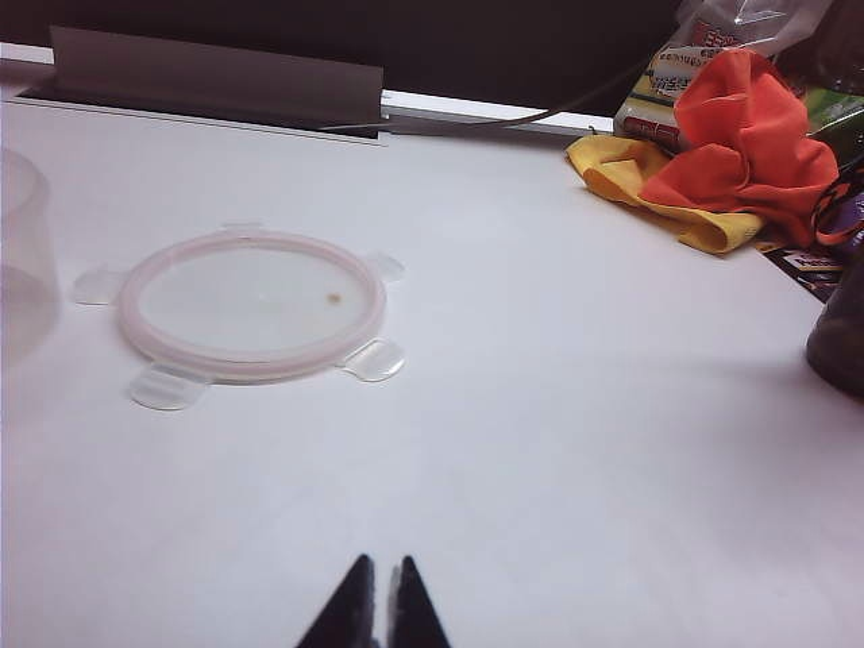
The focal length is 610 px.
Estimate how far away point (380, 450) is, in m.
0.284
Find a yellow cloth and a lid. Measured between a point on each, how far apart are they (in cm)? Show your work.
Yellow cloth: at (613, 165), depth ≈ 60.7 cm
Lid: at (240, 304), depth ≈ 36.4 cm
Difference in the image plane ≈ 32.3 cm
Depth difference = 60.7 − 36.4 = 24.3 cm
Straight-line distance = √(difference in the image plane² + depth difference²) = √(32.3² + 24.3²) = 40.4 cm
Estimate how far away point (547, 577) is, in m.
0.241
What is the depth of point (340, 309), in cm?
37.2
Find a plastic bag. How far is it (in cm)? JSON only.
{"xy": [763, 26], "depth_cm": 59.9}
